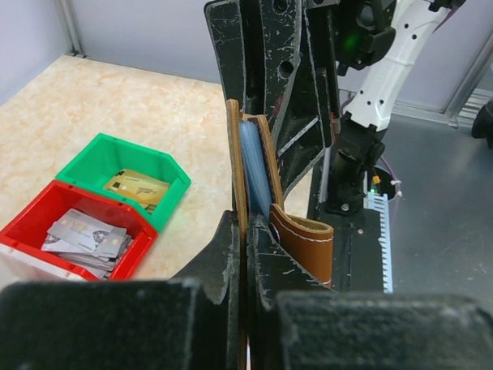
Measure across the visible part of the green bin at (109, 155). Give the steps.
True size ≈ 18.5 cm
Edges: (82, 151), (179, 200)
Apparent size = √((179 - 82)² + (200 - 151)²) = 109 px
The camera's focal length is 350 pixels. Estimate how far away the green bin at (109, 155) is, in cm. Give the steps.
Distance = focal length × true size / apparent size = 350 × 18.5 / 109 = 59.4 cm
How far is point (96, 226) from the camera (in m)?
0.55
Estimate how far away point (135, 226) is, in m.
0.54
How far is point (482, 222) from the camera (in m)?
0.65
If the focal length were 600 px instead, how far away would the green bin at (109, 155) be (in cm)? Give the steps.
Distance = focal length × true size / apparent size = 600 × 18.5 / 109 = 101.8 cm
